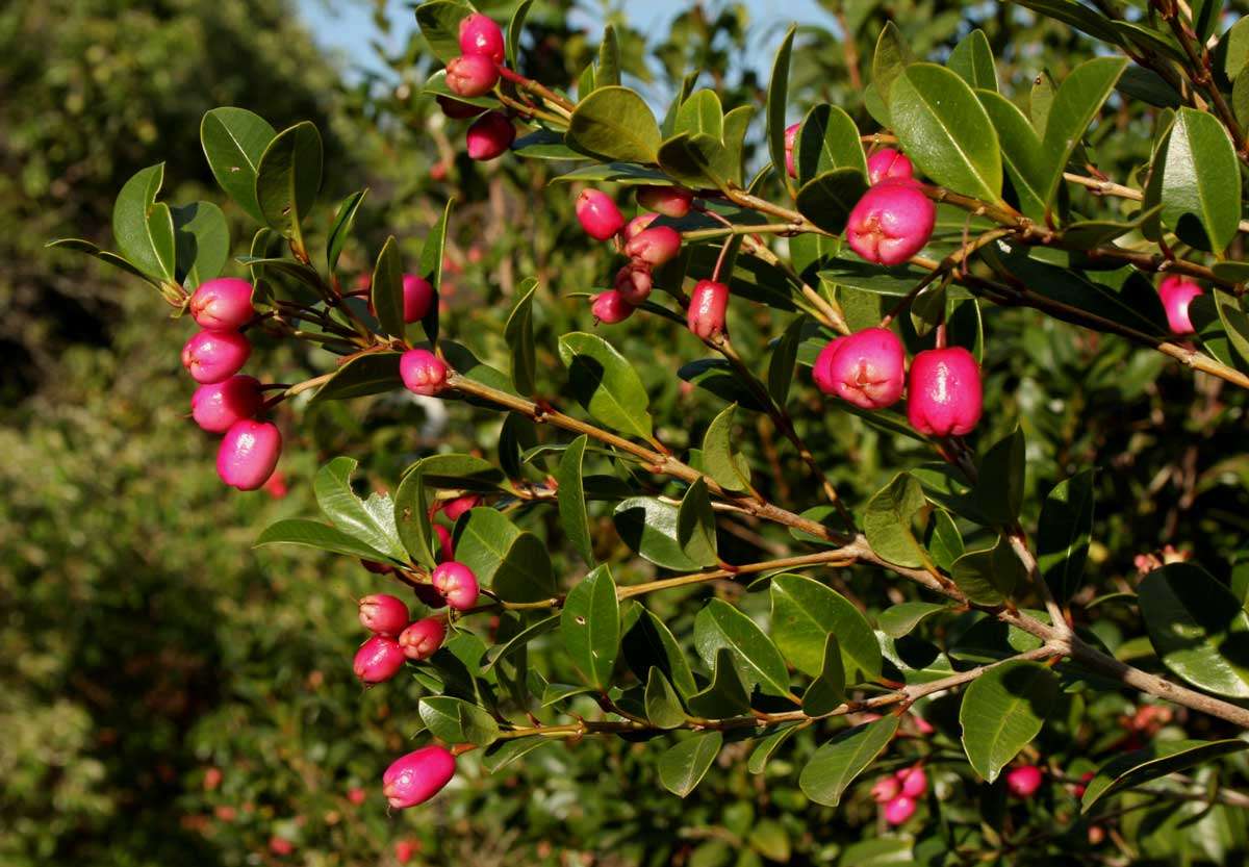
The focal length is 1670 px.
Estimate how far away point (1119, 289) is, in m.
0.419
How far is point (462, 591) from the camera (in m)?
0.405
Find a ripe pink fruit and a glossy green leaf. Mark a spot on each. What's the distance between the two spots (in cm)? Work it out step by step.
Ripe pink fruit: at (944, 392), depth ≈ 38.1 cm
Glossy green leaf: at (945, 131), depth ≈ 37.4 cm
Gap in the image plane ≈ 5.8 cm
Depth gap = 38.1 − 37.4 = 0.7 cm
Distance = √(gap in the image plane² + depth gap²) = √(5.8² + 0.7²) = 5.8 cm
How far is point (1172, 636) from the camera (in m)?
0.429
